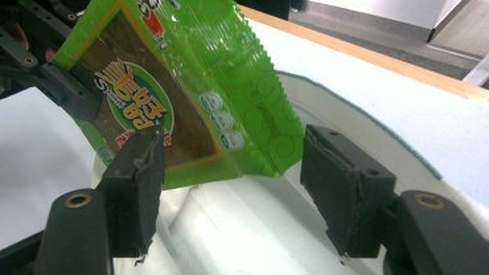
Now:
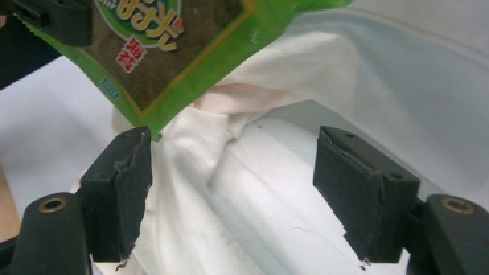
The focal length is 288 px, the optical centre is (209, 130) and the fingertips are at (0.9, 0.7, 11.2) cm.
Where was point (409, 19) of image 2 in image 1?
[331, 119]
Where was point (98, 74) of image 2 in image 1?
[97, 141]
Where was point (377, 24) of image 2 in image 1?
[311, 115]
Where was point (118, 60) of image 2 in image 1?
[116, 140]
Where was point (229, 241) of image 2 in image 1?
out of view
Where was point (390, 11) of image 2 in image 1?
[318, 109]
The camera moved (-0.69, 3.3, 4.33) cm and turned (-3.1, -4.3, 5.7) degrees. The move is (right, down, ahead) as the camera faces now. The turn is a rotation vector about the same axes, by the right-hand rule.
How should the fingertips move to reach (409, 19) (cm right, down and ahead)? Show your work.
Match in image 1: (331, 119)
Lens distortion: small
With the camera's turn undone = (331, 119) rotated by (3.1, 4.3, -5.7) degrees = (355, 89)
Parallax in y = 89 - 19 = 70 px
Pixels from centre = 89 - 130 = -41 px
Depth = (focal length * move down - pixels from centre * move ahead) / parallax = (288 * 3.3 - (-41) * 4.33) / 70 = (950.4 - (-177.53)) / 70 = 1127.93 / 70 = 16.1 cm
Right of the camera ≈ 11.3 cm
Down from the camera ≈ -6.3 cm
From the fingertips = (right, down, depth) - fingertips = (11.3, -6.3, 16.1) - (0.9, 0.7, 11.2) = (10.4, -7.0, 4.9) cm
Between the fingers? no
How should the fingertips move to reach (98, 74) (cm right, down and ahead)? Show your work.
Match in image 1: (97, 141)
Lens distortion: small
With the camera's turn undone = (97, 141) rotated by (3.1, 4.3, -5.7) degrees = (122, 135)
Parallax in y = 135 - 74 = 61 px
Pixels from centre = 135 - 130 = 5 px
Depth = (focal length * move down - pixels from centre * move ahead) / parallax = (288 * 3.3 - 5 * 4.33) / 61 = (950.4 - 21.65) / 61 = 928.75 / 61 = 15.2 cm
Right of the camera = (x - centre x) * depth / focal length = (98 - 209) * 15.2 / 288 = -5.9 cm
Down from the camera = (y - centre y) * depth / focal length = (74 - 130) * 15.2 / 288 = -3.0 cm
From the fingertips = (right, down, depth) - fingertips = (-5.9, -3.0, 15.2) - (0.9, 0.7, 11.2) = (-6.8, -3.7, 4.0) cm
Between the fingers? no
